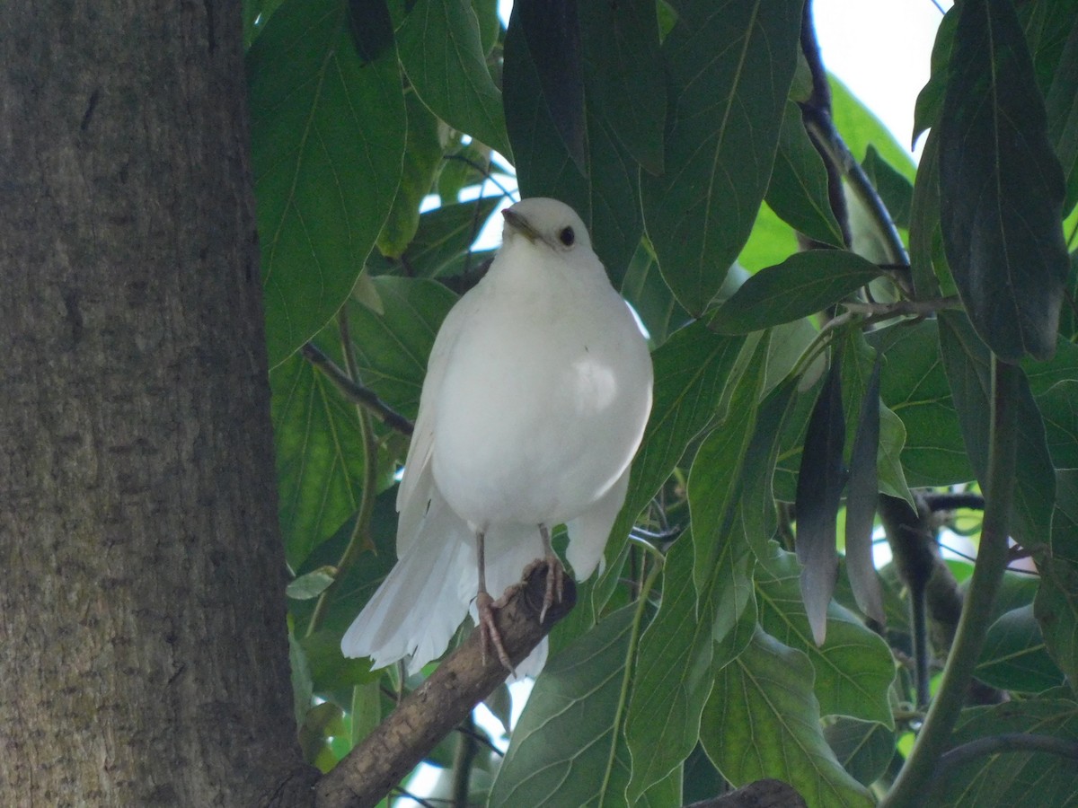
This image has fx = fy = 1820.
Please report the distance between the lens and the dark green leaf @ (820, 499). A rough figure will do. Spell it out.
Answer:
Thirty inches.
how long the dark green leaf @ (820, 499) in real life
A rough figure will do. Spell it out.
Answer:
Five inches.
